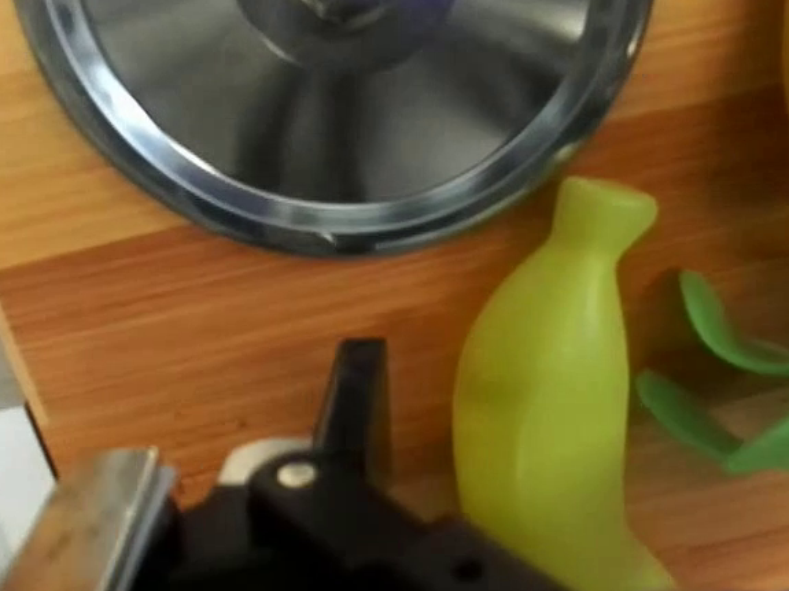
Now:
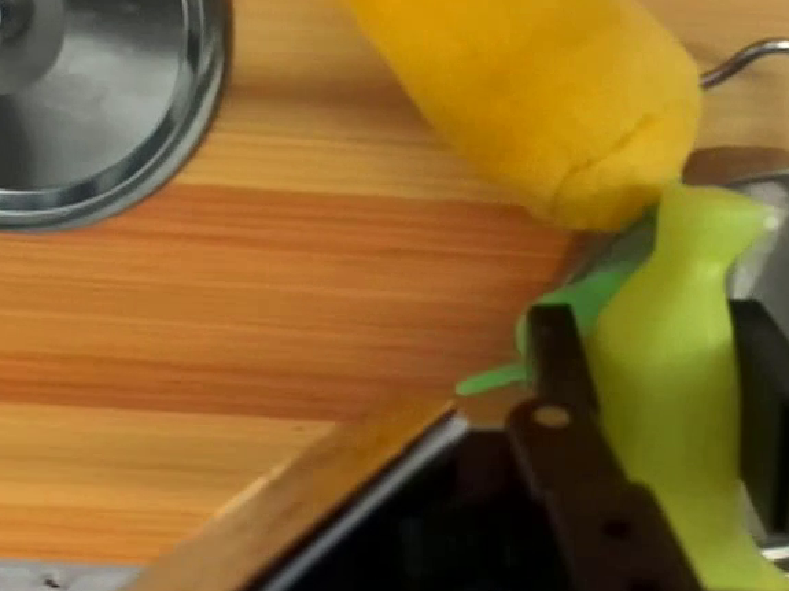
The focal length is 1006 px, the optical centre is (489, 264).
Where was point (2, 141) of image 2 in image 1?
[390, 133]
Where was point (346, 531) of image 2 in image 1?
on the gripper
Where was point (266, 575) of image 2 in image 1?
on the gripper
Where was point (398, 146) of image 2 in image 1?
out of view
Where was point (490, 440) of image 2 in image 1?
on the gripper
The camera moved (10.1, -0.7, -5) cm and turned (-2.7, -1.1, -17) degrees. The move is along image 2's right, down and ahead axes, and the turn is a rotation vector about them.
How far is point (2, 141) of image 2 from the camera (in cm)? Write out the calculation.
Match in image 1: (390, 133)
Lens distortion: small
Corrected for the turn = (390, 133) rotated by (2.7, 1.1, 17) degrees = (458, 65)
Shift in x = 458 − 2 = 456 px
Pixels from centre = 458 − 489 = -31 px
Depth = (focal length × move right − pixels from centre × move ahead) ÷ shift = (1006 × 10.1 − (-31) × (-5)) ÷ 456 = (10160.6 − 155) ÷ 456 = 10005.6 ÷ 456 = 21.9 cm
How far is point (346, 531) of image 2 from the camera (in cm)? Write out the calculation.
Match in image 1: it moves with the camera, so can't triangulate
Depth ≈ 10.1 cm
